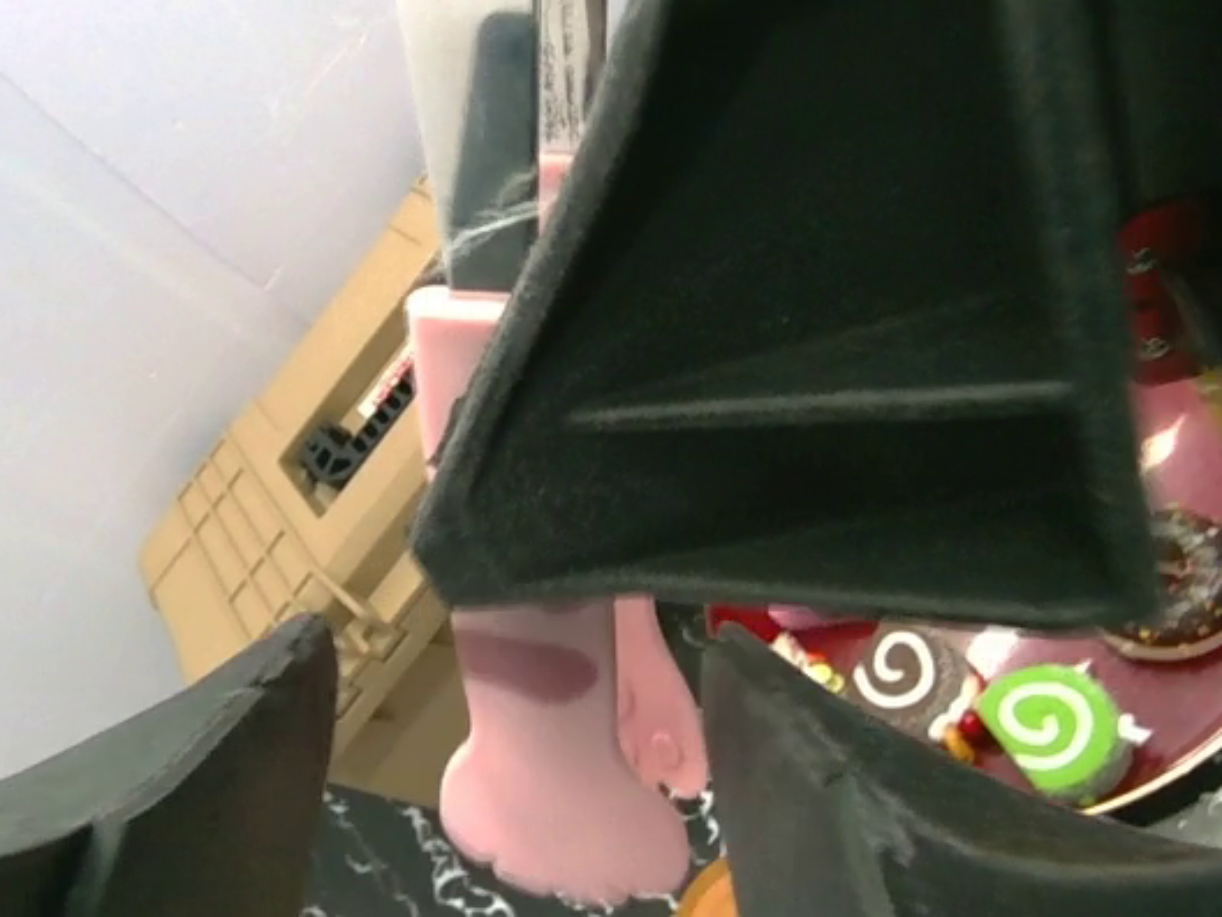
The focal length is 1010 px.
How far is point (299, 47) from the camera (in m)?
0.62
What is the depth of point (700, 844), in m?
0.55
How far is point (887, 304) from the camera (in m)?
0.08
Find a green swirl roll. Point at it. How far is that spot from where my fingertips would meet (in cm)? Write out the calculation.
Where the fingertips would meet: pixel (514, 638), depth ≈ 14.9 cm
Green swirl roll: pixel (1049, 712), depth ≈ 43.6 cm
Forward = object depth − fingertip depth = 43.6 − 14.9 = 28.7 cm
Right of the fingertips ≈ 23.0 cm
Down from the fingertips ≈ 6.7 cm
Straight-line distance = √(forward² + right² + down²) = √(28.7² + 23.0² + 6.7²) = 37.4 cm
